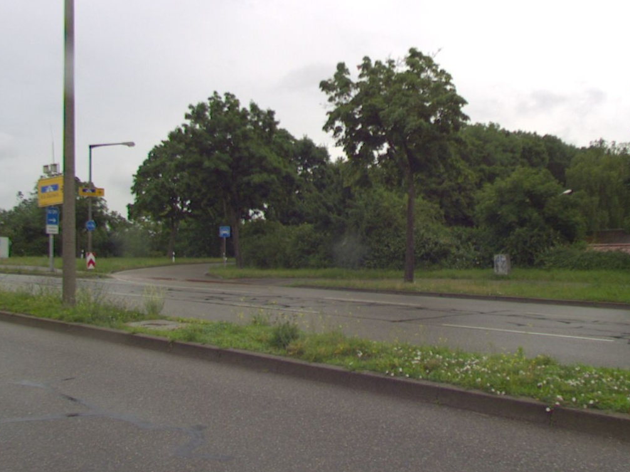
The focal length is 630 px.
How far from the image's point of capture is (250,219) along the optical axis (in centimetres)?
4536

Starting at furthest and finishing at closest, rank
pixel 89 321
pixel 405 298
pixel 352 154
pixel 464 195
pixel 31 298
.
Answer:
pixel 464 195, pixel 352 154, pixel 405 298, pixel 31 298, pixel 89 321

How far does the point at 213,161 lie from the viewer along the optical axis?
39.4 m

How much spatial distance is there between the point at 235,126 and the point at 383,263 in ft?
47.4

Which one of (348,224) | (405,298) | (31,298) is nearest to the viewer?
(31,298)

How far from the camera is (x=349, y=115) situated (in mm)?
22285

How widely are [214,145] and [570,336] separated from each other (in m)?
35.1

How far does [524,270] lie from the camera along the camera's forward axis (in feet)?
88.4

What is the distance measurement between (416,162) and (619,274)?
8.42m

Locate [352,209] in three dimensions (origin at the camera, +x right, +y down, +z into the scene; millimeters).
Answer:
(2150, -1481, 34729)

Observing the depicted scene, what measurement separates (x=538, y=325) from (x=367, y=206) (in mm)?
22966

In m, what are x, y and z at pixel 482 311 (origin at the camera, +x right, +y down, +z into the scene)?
(3.85, 1.68, 14.20)

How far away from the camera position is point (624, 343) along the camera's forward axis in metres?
8.79

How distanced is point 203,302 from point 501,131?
45.5m

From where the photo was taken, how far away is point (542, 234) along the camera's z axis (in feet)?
89.7

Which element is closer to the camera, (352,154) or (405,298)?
(405,298)

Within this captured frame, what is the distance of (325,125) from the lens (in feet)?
74.8

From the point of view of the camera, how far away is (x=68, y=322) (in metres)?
10.2

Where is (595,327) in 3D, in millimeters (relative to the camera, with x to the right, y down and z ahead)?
(4985, 1580, 10983)

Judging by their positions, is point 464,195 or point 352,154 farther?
point 464,195

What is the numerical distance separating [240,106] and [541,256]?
22.4 m

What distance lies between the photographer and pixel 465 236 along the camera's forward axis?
31.3 meters

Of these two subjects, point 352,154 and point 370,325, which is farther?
point 352,154
